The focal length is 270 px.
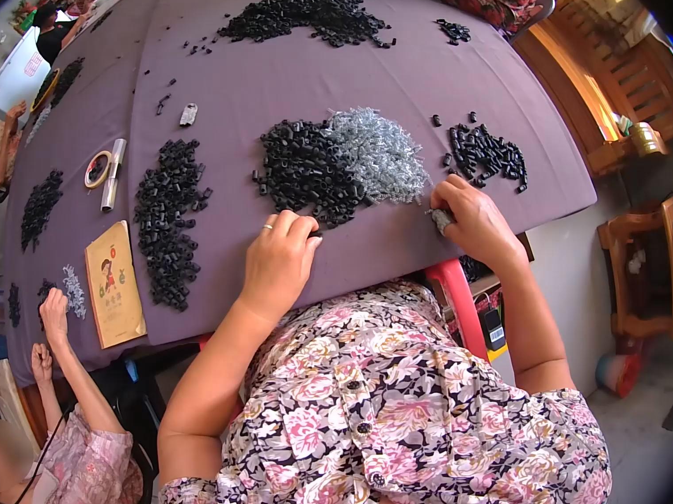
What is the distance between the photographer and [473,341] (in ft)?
1.20

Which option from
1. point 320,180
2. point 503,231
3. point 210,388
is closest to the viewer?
point 210,388

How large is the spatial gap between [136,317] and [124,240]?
0.14 meters

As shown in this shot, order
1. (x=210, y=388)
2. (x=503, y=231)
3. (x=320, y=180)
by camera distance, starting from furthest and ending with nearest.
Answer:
(x=320, y=180) > (x=503, y=231) > (x=210, y=388)

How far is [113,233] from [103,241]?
0.04m

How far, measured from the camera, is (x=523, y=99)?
405 millimetres

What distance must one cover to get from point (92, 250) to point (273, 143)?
42.1 cm

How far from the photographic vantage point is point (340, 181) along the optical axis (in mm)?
351

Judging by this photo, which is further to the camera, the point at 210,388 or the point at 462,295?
the point at 462,295

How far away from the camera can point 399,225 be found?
0.36 meters

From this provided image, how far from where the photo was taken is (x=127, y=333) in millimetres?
345

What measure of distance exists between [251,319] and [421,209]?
0.27m

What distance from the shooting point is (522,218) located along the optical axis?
1.203 feet

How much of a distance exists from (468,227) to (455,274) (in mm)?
119

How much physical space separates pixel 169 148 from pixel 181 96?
0.432 feet

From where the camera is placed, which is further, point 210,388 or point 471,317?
point 471,317

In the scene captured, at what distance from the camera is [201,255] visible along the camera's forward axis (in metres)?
0.35

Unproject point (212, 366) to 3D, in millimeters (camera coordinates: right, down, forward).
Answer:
(-139, 128, 262)

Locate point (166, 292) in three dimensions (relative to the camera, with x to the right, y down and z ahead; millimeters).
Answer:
(-251, 57, 341)

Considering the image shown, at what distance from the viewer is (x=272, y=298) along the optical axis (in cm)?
28.7

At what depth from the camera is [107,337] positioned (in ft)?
1.13

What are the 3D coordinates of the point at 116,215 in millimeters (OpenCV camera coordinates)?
(-424, -79, 394)

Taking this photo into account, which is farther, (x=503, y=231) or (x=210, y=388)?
(x=503, y=231)
